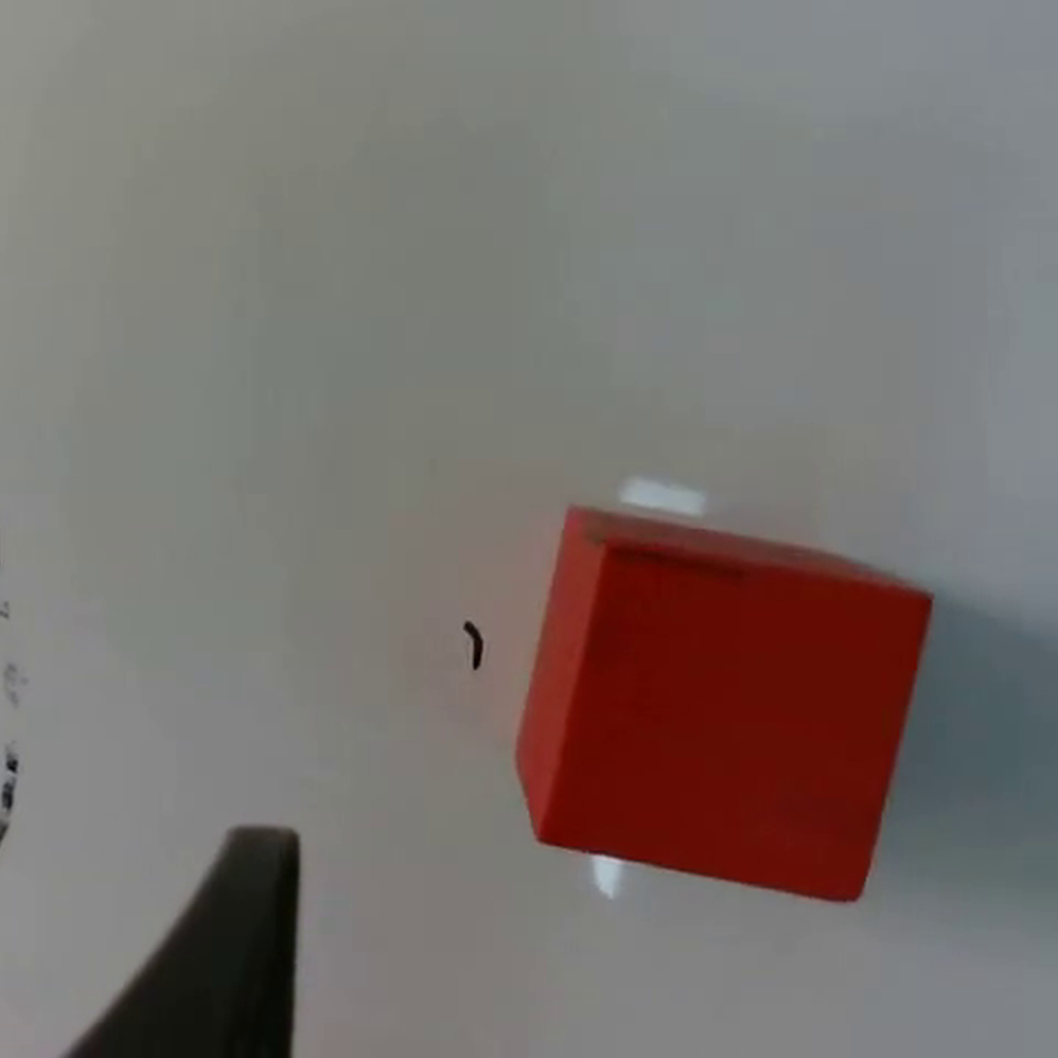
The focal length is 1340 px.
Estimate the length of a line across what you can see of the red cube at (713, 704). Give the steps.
Physical size ≈ 6.3 cm
Edge pixels: (534, 666), (898, 745)
Size in pixels = √((898 − 534)² + (745 − 666)²) = 372 px
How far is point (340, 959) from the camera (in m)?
0.26
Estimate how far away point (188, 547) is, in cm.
25.6
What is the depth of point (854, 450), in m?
0.25
